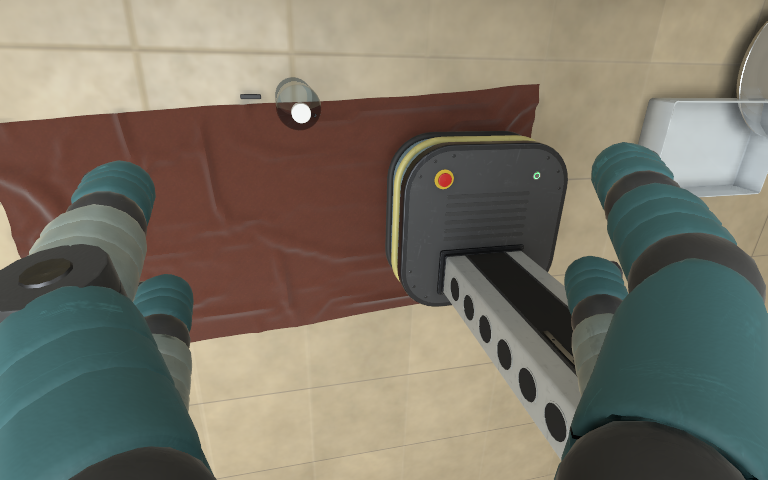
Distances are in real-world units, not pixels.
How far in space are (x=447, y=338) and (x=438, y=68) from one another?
89.2cm

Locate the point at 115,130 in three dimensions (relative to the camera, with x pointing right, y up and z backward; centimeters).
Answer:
(-64.5, 26.3, -104.8)

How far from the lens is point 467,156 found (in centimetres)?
102.0

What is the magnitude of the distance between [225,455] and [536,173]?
1376 millimetres

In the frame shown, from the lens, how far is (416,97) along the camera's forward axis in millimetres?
1182

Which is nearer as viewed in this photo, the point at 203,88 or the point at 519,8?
the point at 203,88

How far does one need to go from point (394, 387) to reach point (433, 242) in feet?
2.363

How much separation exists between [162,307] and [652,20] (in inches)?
60.82

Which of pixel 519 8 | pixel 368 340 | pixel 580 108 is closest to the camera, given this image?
pixel 519 8

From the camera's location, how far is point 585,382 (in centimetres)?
10.2

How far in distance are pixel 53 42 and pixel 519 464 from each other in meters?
2.161

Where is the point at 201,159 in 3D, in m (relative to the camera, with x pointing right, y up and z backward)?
(-0.466, 0.206, -1.115)

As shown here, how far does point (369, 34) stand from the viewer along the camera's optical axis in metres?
1.095

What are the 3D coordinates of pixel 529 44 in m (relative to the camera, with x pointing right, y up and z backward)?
(0.399, 0.536, -1.197)

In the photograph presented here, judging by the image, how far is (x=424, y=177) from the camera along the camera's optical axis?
39.99 inches

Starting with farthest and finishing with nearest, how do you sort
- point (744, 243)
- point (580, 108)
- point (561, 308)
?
point (744, 243)
point (580, 108)
point (561, 308)

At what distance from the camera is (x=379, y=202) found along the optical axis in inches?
50.23

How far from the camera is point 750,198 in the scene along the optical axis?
160.8 cm

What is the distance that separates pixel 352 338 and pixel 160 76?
0.928m

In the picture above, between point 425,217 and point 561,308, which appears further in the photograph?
point 425,217

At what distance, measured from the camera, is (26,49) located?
950 mm

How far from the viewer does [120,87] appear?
1.018m

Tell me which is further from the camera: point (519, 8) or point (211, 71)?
point (519, 8)
